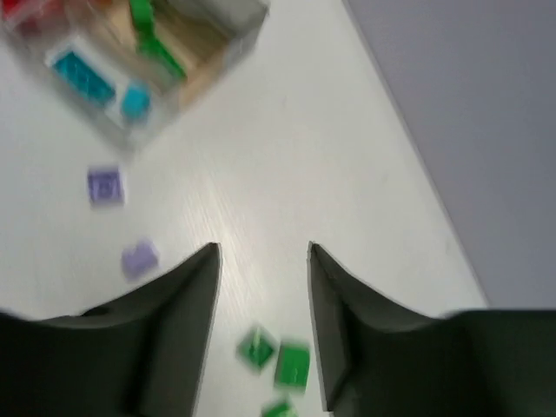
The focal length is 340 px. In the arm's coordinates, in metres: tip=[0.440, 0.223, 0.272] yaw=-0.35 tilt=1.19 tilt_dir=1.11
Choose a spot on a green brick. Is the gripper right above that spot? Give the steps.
Green brick: at (294, 358)
Where the gripper would land: (211, 289)
Error right in the picture: about 0.096 m
Error up in the picture: about -0.074 m
Picture right, in the arm's axes = (cos(yaw), sin(yaw)) = (cos(-0.35), sin(-0.35)) = (0.939, -0.343)
Picture up, in the arm's axes = (-sin(yaw), cos(yaw)) = (0.343, 0.939)
Move = error right * picture right + error up * picture up = 0.096 * (0.939, -0.343) + (-0.074) * (0.343, 0.939) = (0.065, -0.102) m
New position = tip + move = (0.440, 0.223) + (0.065, -0.102) = (0.505, 0.121) m
Distance to move = sqrt(0.065^2 + (-0.102)^2) = 0.121 m
Lined up (within 0.02 m)? 0.121 >= 0.02, so no
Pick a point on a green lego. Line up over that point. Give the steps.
Green lego: at (149, 45)
Where the gripper would land: (211, 289)
Error right in the picture: about -0.095 m
Error up in the picture: about 0.287 m
Picture right, in the arm's axes = (cos(yaw), sin(yaw)) = (cos(-0.35), sin(-0.35)) = (0.939, -0.343)
Picture up, in the arm's axes = (-sin(yaw), cos(yaw)) = (0.343, 0.939)
Move = error right * picture right + error up * picture up = -0.095 * (0.939, -0.343) + 0.287 * (0.343, 0.939) = (0.009, 0.302) m
New position = tip + move = (0.440, 0.223) + (0.009, 0.302) = (0.449, 0.525) m
Distance to move = sqrt(0.009^2 + 0.302^2) = 0.302 m
Already lined up (within 0.02 m)? 0.302 >= 0.02, so no
